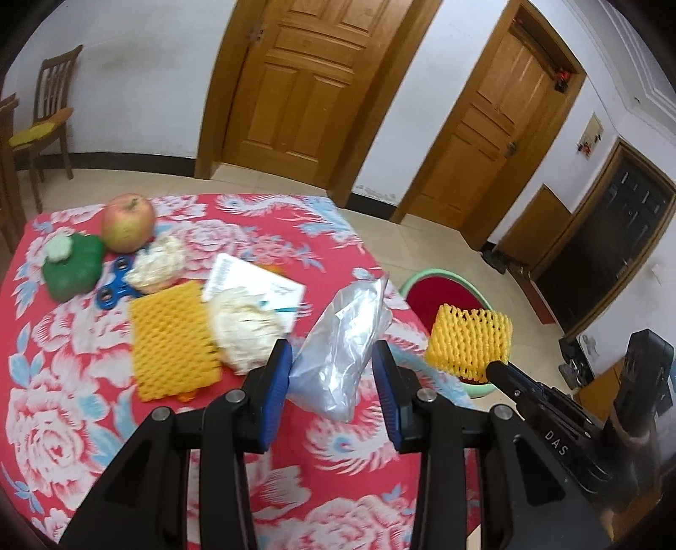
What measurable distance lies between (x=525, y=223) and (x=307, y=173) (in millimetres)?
1921

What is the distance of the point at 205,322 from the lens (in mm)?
173

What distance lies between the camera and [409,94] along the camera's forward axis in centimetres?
112.1

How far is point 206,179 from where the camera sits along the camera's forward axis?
1371 mm

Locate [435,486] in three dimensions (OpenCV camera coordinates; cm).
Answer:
(2.3, 4.8, 4.3)

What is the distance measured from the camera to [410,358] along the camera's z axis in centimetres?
28.1

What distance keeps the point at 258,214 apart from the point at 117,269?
0.22 m

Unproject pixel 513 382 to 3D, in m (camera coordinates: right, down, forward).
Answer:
(0.136, 0.078, 0.152)

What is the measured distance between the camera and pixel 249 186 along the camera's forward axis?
1.46 metres

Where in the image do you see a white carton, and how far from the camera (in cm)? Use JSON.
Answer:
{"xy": [253, 281], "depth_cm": 23.0}

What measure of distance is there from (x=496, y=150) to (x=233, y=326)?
224.4 centimetres

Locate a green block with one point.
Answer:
[74, 269]

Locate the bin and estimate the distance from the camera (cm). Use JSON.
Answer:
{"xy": [415, 281], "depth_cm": 43.4}

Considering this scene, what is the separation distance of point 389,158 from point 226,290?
149.5 cm

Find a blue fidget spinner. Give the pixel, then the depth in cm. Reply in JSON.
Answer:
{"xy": [116, 290], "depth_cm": 19.5}

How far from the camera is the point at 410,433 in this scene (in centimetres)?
6.5

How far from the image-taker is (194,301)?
17.0 cm

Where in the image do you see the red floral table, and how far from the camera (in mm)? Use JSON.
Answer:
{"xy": [321, 466], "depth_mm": 172}

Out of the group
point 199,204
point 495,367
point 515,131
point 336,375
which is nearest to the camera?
point 336,375

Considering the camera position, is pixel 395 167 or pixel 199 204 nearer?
pixel 199 204

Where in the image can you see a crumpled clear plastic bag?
[344,347]

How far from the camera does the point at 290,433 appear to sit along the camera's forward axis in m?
0.18

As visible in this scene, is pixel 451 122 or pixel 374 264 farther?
pixel 451 122
